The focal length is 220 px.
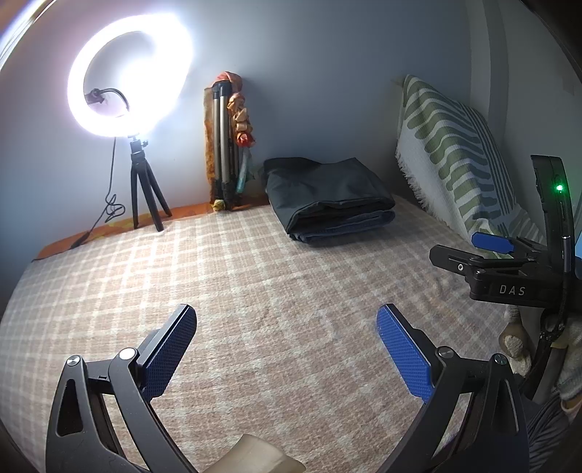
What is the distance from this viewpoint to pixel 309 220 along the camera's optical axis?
368 mm

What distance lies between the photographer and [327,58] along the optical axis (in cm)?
39.9

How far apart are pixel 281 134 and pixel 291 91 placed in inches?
4.21

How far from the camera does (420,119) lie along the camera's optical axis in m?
0.478

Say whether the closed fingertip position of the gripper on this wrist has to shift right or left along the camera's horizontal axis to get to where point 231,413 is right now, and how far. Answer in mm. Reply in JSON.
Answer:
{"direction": "left", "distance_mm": 52}

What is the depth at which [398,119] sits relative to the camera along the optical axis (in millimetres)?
552

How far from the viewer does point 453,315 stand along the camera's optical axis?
0.806 ft

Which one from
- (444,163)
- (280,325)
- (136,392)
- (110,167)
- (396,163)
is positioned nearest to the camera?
(136,392)

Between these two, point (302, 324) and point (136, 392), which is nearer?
point (136, 392)

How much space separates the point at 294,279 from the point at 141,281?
0.230 meters

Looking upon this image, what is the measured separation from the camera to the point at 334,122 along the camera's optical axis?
0.506 m

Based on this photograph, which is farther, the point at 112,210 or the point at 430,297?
the point at 112,210

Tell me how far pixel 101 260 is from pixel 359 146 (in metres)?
0.675

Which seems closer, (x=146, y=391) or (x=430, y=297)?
(x=146, y=391)

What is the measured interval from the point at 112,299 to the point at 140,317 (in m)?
0.068

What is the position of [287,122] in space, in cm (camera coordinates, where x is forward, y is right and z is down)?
(47.1, -0.3, -27.9)

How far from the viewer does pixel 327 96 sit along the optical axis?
459 mm

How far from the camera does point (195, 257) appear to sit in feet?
1.091

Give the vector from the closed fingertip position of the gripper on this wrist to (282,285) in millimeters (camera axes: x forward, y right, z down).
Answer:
(165, -9, 22)

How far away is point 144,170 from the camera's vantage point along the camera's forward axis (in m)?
0.346

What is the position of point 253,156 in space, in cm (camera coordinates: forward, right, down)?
(49.3, -8.2, -20.0)

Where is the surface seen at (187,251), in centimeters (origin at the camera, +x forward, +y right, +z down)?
(34.5, -16.6, 1.5)

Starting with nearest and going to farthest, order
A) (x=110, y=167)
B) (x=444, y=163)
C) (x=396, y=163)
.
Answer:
(x=110, y=167)
(x=444, y=163)
(x=396, y=163)

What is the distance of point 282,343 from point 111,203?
457 millimetres

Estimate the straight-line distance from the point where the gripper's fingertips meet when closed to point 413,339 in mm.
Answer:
76

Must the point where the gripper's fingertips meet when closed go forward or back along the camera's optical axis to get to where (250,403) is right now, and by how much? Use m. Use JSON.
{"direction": "forward", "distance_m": 0.035}

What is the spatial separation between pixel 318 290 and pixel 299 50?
0.504m
